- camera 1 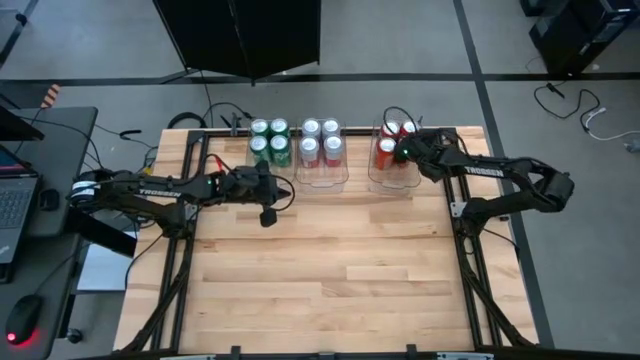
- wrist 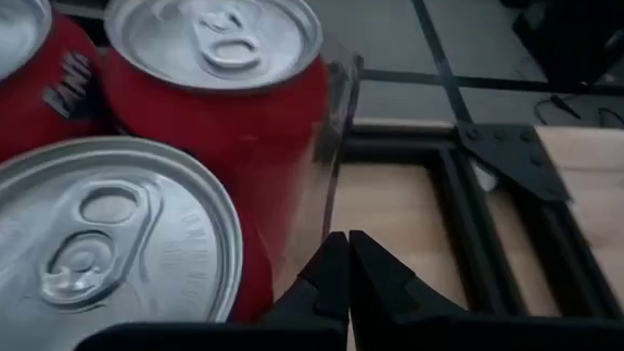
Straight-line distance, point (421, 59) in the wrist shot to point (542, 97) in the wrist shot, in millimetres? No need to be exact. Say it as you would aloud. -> Five hundred thirteen millimetres
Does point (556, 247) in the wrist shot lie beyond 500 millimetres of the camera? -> No
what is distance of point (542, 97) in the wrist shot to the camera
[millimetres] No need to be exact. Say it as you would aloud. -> One thousand four hundred seventy-four millimetres
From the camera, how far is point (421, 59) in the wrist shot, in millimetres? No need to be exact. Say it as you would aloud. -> One thousand five hundred forty millimetres
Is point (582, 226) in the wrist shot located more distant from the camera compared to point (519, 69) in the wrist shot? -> No
